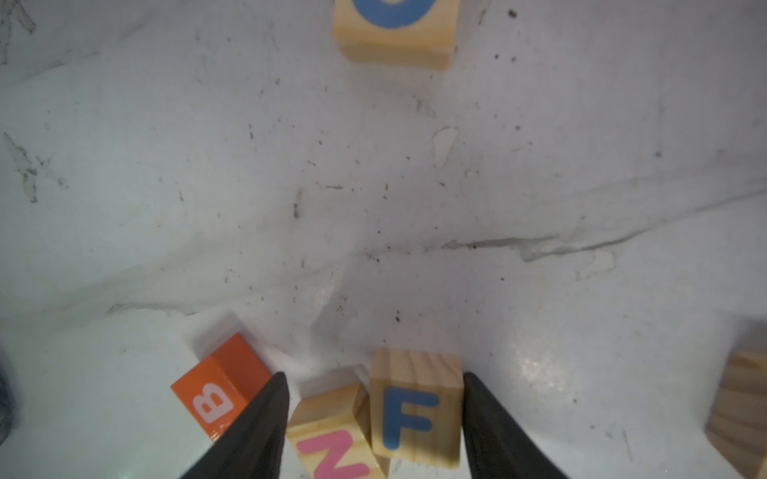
**Specify the displacement of the fingertips to the cube near [403, 32], resolved along the gripper's left-right, up-down and forward-back axes. Answer in centimeters. Roughly is fine. Don't use digits.**
Right one centimetre, up ten centimetres and forward two centimetres

**Where does the block near [416, 381] sit, left or right, with respect to the gripper?**
Right

